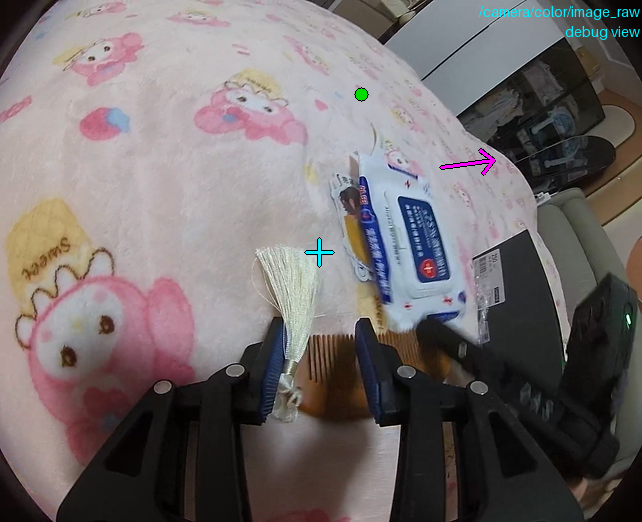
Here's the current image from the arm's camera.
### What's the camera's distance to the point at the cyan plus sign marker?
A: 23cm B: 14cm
B

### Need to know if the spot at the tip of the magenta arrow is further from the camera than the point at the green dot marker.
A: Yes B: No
A

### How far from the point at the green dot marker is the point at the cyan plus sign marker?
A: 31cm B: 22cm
A

